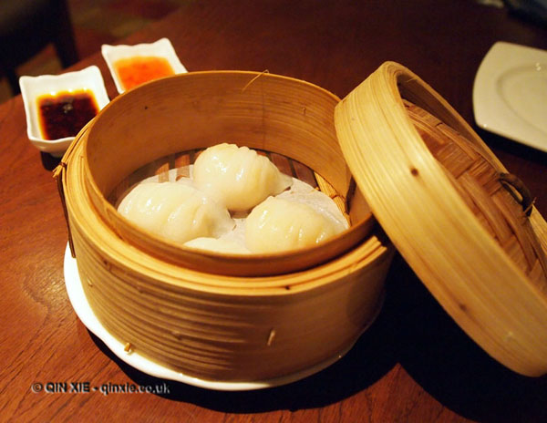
(1) What length does the prawn har gao dumpling at (175,211) have (centimeters)?
Solution: 6
(2) Find the true width of the bamboo steamer basket at (210,284). Measure in centimeters.
Solution: 16
(3) How wide is the square white sauce dish at (61,107), for grasping purposes (centimeters)?
Solution: 6
(4) How long would a straight line from the prawn har gao dumpling at (175,211) to the white ceramic plate at (158,368) be (centimeters)?
Solution: 8
